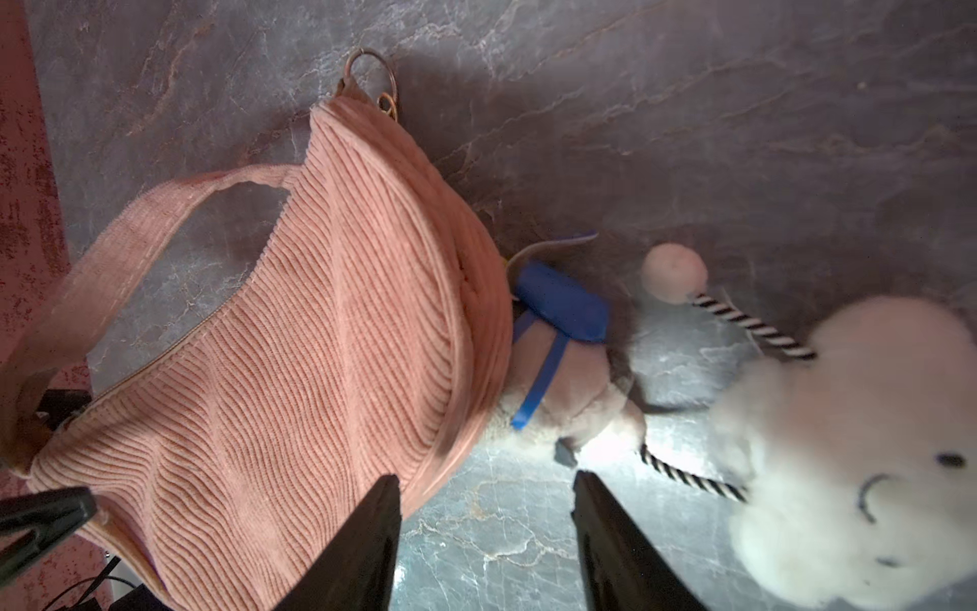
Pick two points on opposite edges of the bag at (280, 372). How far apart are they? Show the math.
Physical size: about 17.8 cm
Opposite edges: (121, 213), (416, 508)
Size in the image = sqrt((416 - 121)^2 + (508 - 213)^2) = 417 px
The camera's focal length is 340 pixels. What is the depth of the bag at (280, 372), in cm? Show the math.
Depth = focal length * physical size / size in the image = 340 * 17.8 / 417 = 14.5 cm
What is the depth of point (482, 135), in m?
0.173
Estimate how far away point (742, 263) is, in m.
0.133
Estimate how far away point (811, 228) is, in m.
0.123
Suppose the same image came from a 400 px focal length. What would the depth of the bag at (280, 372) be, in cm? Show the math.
Depth = focal length * physical size / size in the image = 400 * 17.8 / 417 = 17.1 cm
